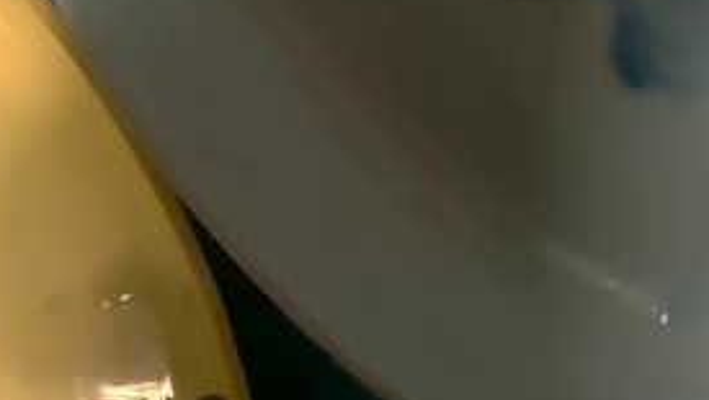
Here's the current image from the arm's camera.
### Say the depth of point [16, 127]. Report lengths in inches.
Depth: 3.8 in.

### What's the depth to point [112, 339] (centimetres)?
Close to 10.2 cm.

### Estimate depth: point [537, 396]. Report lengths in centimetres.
That's 9.9 cm.

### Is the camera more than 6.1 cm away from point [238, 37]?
yes

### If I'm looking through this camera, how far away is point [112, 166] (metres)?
Approximately 0.097 m.

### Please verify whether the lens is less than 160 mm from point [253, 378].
yes

